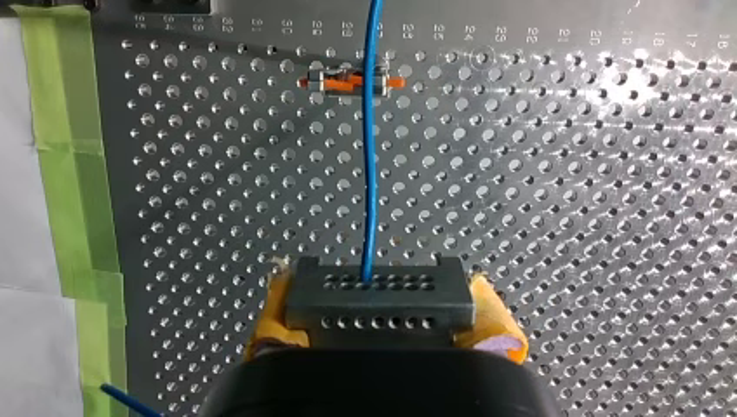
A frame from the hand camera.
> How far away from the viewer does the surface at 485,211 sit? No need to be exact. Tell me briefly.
15 inches from the camera.
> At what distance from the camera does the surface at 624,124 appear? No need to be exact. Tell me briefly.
Approximately 14 inches.
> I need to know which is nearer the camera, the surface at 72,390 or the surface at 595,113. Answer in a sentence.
Pretty sure it's the surface at 595,113.
